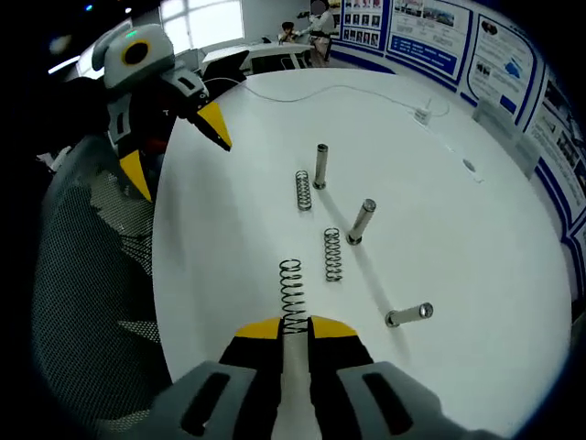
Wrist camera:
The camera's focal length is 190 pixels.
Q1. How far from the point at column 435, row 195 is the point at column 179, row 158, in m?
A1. around 0.42 m

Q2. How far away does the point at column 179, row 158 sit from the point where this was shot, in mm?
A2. around 281 mm

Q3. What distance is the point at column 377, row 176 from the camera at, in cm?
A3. around 25 cm

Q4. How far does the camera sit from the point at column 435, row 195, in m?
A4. around 0.23 m

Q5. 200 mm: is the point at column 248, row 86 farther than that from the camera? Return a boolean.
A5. true

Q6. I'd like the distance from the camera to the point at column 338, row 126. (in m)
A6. around 0.32 m

